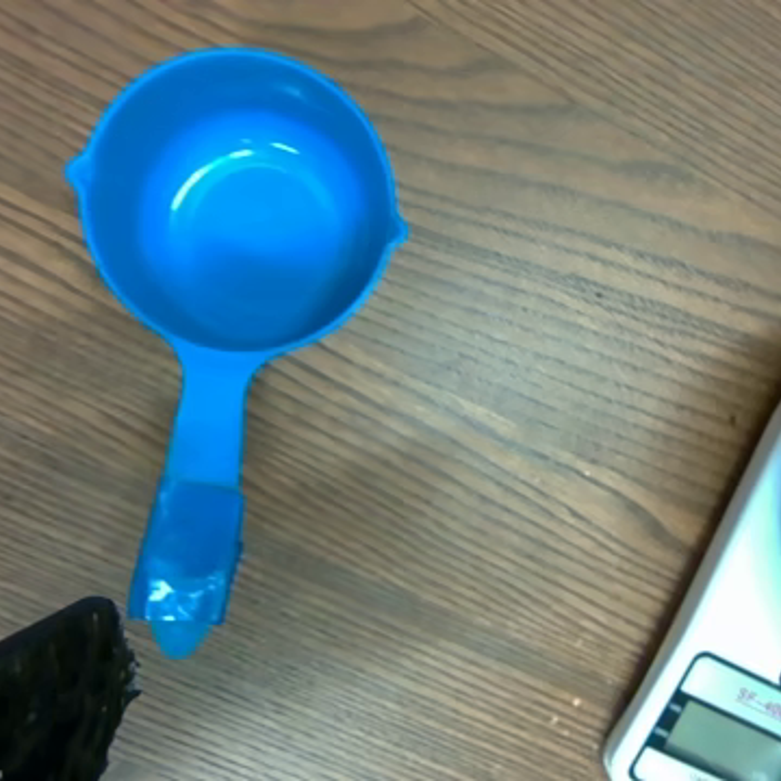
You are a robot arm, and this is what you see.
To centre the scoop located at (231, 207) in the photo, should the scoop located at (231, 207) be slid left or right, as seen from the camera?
Right.

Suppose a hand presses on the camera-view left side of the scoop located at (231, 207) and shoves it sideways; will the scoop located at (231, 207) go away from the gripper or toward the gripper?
Toward the gripper.

